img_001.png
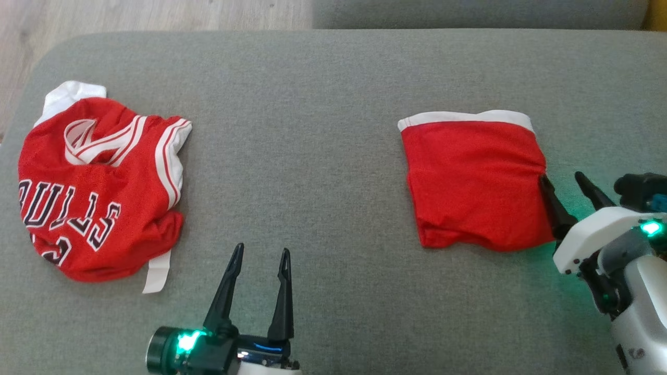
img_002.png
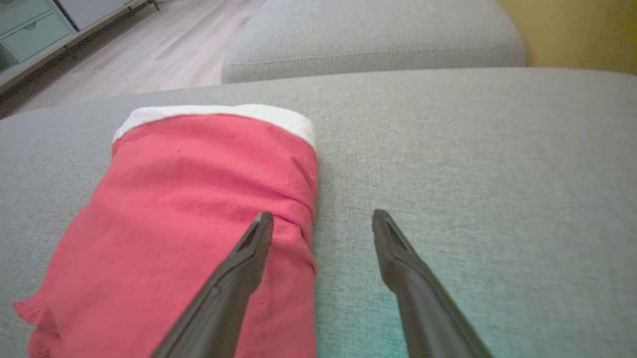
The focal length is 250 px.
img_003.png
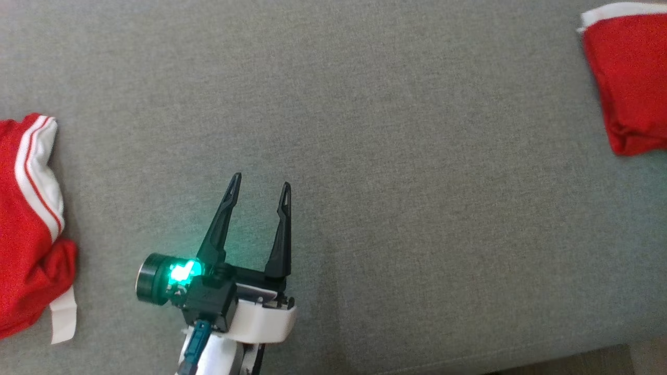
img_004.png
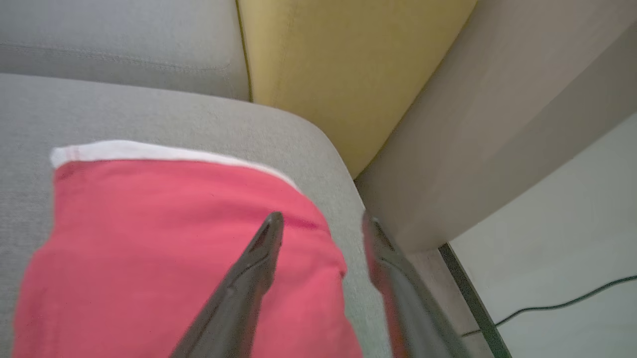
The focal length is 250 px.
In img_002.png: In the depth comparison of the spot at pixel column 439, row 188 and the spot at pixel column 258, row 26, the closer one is the spot at pixel column 439, row 188.
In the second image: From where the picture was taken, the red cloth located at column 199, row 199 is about 0.122 metres away.
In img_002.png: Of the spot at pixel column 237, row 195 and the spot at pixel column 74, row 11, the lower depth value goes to the spot at pixel column 237, row 195.
